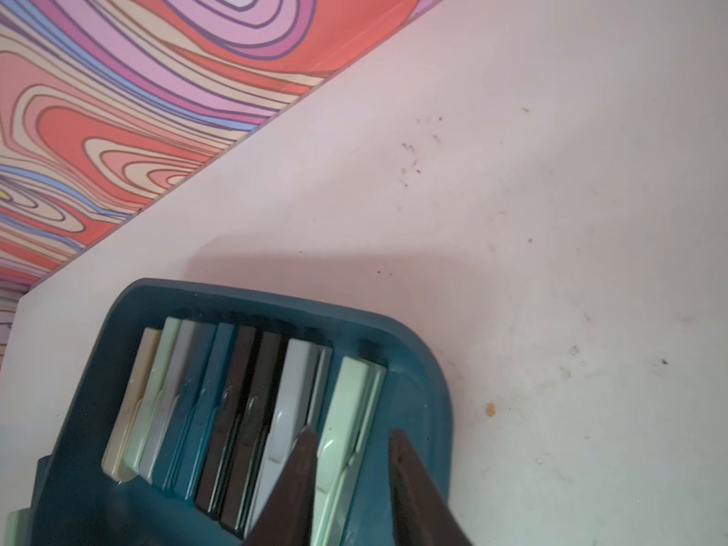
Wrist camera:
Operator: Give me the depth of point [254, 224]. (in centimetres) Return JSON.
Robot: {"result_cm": 36.0}
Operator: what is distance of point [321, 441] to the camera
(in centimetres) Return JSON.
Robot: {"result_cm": 21.3}
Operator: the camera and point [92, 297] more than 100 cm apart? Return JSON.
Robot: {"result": false}
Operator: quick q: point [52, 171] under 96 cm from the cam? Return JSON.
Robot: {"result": true}
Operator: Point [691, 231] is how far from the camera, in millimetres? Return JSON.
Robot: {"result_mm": 194}
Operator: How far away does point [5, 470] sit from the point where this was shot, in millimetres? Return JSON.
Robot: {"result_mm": 417}
